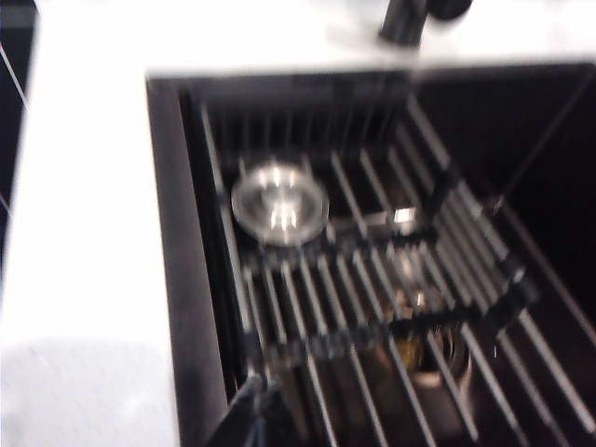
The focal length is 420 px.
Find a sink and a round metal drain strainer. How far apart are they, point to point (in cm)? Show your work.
Sink: pixel (549, 139), depth ≈ 53.0 cm
Round metal drain strainer: pixel (280, 202), depth ≈ 36.6 cm
Gap in the image plane ≈ 33.8 cm
Depth gap = 53.0 - 36.6 = 16.4 cm
Straight-line distance = sqrt(gap in the image plane^2 + depth gap^2) = sqrt(33.8^2 + 16.4^2) = 37.6 cm
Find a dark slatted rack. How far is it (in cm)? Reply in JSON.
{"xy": [373, 279], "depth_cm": 35.9}
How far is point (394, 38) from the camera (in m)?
0.44
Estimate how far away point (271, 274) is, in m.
0.34
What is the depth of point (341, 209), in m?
0.40
